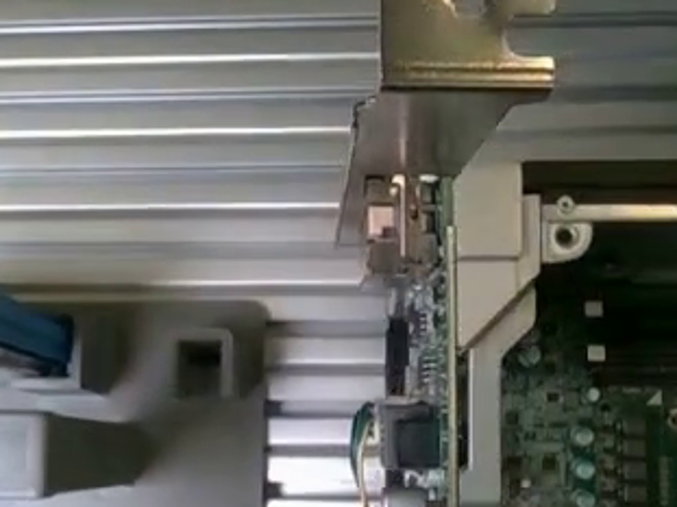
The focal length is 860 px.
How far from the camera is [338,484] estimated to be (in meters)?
0.41

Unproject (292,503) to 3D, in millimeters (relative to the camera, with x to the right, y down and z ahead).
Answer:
(-23, 123, 410)

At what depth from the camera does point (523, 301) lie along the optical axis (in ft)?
0.89

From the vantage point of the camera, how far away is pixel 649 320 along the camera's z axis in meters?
0.40

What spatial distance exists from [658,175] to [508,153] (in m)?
0.18

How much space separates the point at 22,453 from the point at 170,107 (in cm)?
23.4

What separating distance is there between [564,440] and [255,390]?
0.15 m

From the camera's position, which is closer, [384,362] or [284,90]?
[384,362]

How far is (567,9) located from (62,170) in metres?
0.28

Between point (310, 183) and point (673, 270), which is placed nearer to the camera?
point (673, 270)

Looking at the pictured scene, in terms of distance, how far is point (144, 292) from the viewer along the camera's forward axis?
0.44 metres

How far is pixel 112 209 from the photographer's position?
17.65 inches

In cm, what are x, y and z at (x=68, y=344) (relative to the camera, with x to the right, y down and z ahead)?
(-12.5, 4.2, 39.2)

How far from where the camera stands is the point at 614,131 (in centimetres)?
44.7

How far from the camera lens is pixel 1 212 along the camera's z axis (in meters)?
0.45

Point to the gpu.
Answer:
[421, 368]

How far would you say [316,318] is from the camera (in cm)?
43.0

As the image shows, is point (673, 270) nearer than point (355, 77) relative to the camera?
Yes
